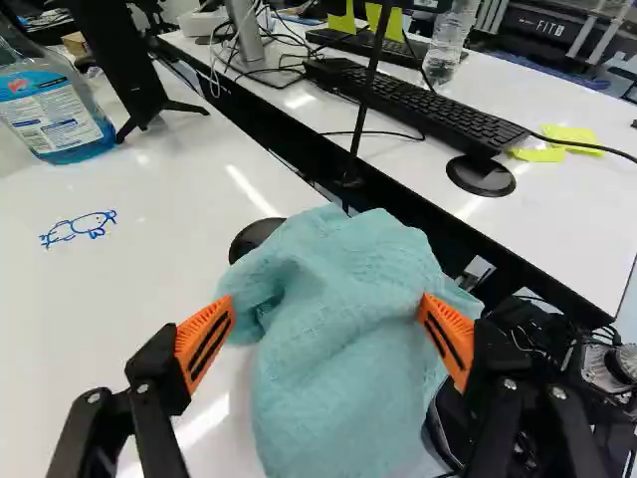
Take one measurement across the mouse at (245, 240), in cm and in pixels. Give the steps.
Physical size: about 6.9 cm
Edges: (228, 254), (278, 217)
Size in the image = sqrt((278 - 228)^2 + (254 - 217)^2) = 62 px
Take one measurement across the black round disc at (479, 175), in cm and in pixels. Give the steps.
Physical size: about 9.1 cm
Edges: (446, 170), (515, 182)
Size in the image = sqrt((515 - 446)^2 + (182 - 170)^2) = 70 px
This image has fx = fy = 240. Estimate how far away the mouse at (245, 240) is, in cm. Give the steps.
Depth = focal length * physical size / size in the image = 240 * 6.9 / 62 = 26.7 cm
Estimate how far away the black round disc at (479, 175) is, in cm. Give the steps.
Depth = focal length * physical size / size in the image = 240 * 9.1 / 70 = 31.2 cm
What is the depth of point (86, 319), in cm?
20.9
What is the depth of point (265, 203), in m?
0.30
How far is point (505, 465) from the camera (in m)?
0.08
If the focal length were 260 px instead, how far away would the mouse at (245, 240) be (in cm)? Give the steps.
Depth = focal length * physical size / size in the image = 260 * 6.9 / 62 = 28.9 cm
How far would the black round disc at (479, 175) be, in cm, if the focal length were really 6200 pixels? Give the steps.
Depth = focal length * physical size / size in the image = 6200 * 9.1 / 70 = 806.0 cm
